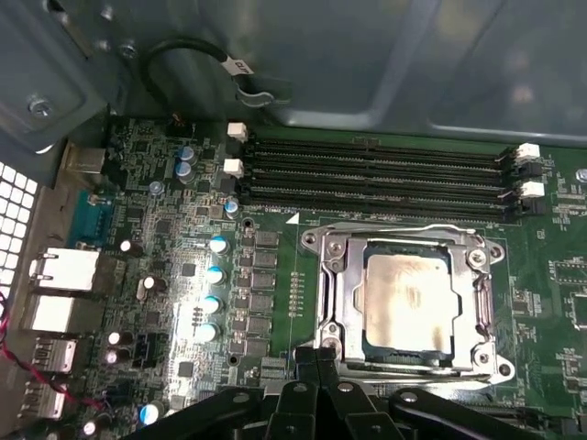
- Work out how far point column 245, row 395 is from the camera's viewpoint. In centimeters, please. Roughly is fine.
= 11
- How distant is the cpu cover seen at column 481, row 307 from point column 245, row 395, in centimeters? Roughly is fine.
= 12
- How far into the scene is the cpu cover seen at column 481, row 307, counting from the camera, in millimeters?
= 171
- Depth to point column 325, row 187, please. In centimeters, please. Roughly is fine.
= 19
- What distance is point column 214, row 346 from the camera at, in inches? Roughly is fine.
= 7
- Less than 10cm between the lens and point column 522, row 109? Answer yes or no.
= no
